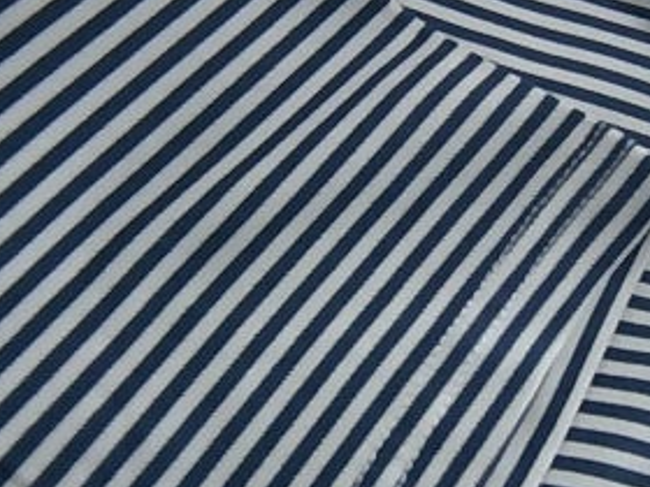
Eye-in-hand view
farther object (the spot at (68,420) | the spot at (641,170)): the spot at (641,170)
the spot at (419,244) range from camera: 0.208 metres
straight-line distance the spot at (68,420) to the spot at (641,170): 0.125 metres
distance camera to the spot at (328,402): 0.195 metres
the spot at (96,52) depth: 0.204 metres
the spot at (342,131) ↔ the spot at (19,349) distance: 0.071 metres
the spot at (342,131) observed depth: 0.212 metres
